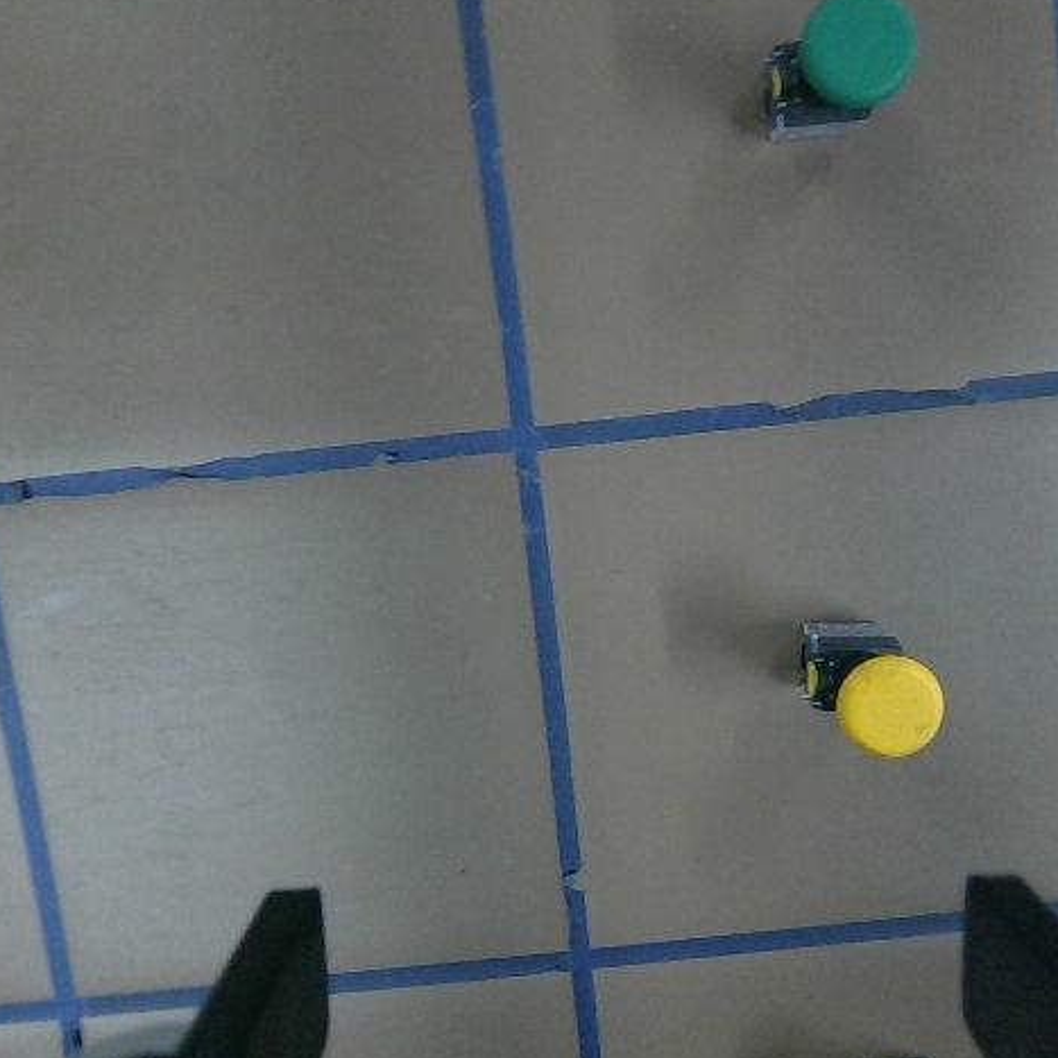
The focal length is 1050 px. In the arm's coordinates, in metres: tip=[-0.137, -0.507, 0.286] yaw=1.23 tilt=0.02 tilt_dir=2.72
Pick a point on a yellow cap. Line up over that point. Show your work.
Yellow cap: at (889, 698)
Going straight down, the gripper lands at: (588, 598)
Error right in the image ~ 0.106 m
Error up in the image ~ -0.027 m
Image right, in the arm's axes = (cos(yaw), sin(yaw)) = (cos(1.23), sin(1.23)) = (0.334, 0.942)
Image up, in the arm's axes = (-sin(yaw), cos(yaw)) = (-0.942, 0.334)
Move = error right * image right + error up * image up = 0.106 * (0.334, 0.942) + (-0.027) * (-0.942, 0.334) = (0.061, 0.091) m
New position = tip + move = (-0.137, -0.507) + (0.061, 0.091) = (-0.076, -0.416) m
Distance to move = sqrt(0.061**2 + 0.091**2) = 0.110 m
Lined up already (within 0.02 m)? 0.110 >= 0.02, so no
